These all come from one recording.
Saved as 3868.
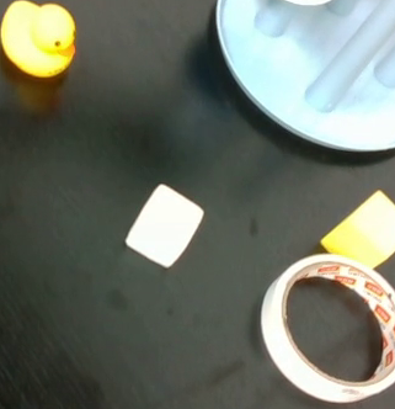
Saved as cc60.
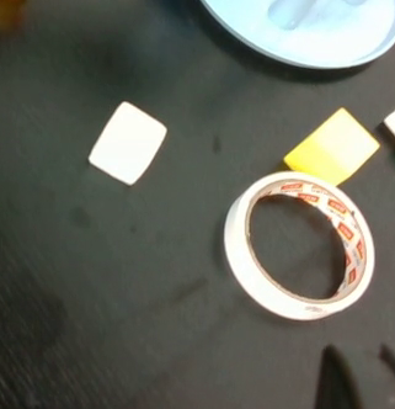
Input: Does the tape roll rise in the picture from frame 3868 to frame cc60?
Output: yes
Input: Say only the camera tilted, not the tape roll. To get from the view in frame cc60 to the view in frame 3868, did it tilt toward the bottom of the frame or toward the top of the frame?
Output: toward the top of the frame
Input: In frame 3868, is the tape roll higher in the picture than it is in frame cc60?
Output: no
